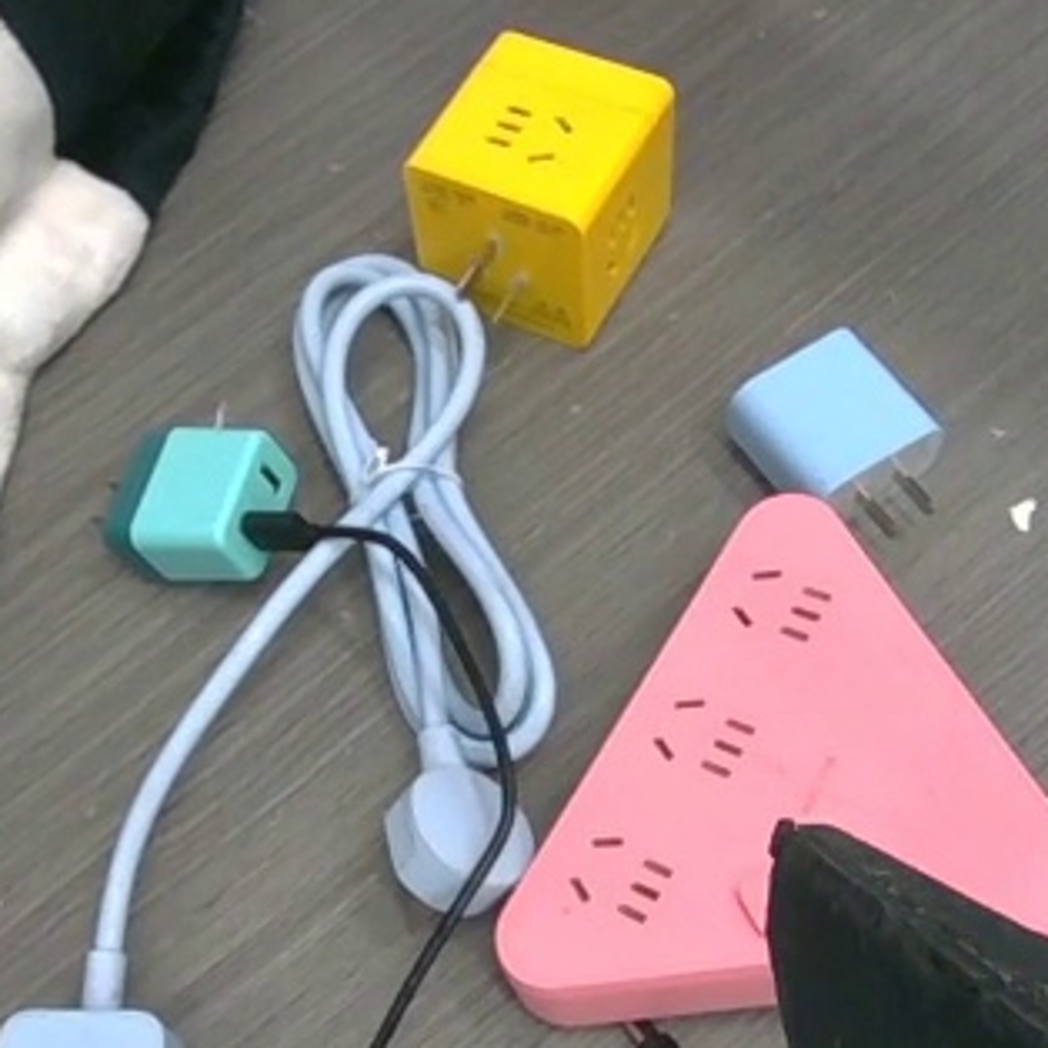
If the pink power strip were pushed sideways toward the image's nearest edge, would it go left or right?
right
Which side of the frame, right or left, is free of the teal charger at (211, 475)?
right
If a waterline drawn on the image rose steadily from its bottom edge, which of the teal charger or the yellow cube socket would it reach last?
the yellow cube socket
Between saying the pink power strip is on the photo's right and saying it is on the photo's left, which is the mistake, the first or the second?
the second
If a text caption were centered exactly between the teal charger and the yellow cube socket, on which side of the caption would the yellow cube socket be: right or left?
right
